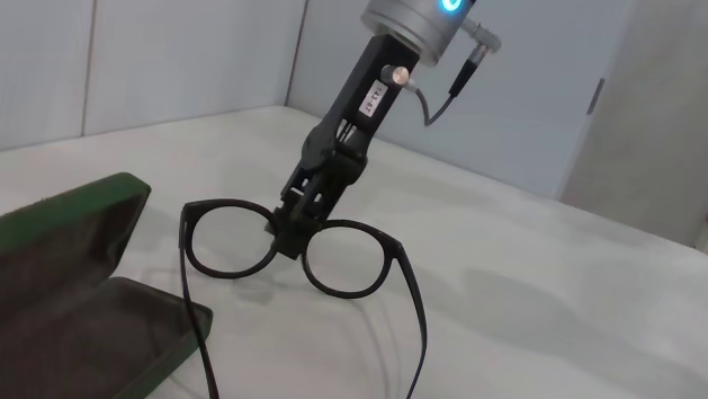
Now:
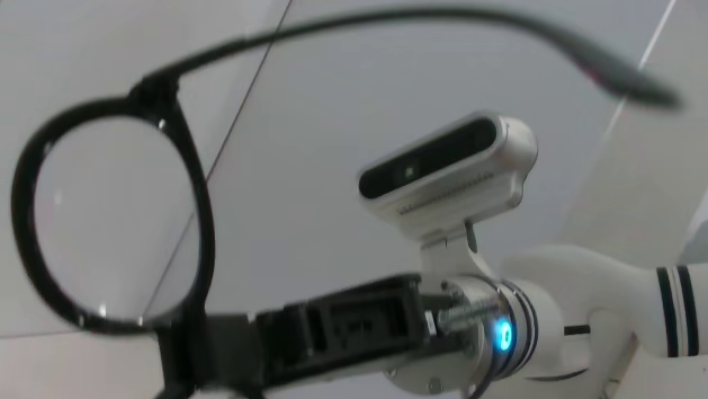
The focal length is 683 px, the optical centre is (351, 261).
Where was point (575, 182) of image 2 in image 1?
out of view
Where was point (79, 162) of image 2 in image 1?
out of view
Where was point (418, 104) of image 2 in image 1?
out of view
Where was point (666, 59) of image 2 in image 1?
out of view
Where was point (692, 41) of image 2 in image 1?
out of view
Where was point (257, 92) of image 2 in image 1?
out of view
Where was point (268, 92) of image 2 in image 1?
out of view
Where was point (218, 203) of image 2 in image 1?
out of view
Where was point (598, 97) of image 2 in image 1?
out of view
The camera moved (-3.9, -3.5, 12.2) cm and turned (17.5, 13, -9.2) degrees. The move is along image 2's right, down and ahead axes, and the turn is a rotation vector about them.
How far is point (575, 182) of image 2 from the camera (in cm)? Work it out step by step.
In image 1: out of view, so can't triangulate
Estimated depth ≈ 72.7 cm
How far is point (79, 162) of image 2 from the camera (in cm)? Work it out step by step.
In image 1: out of view, so can't triangulate
Estimated depth ≈ 57.8 cm
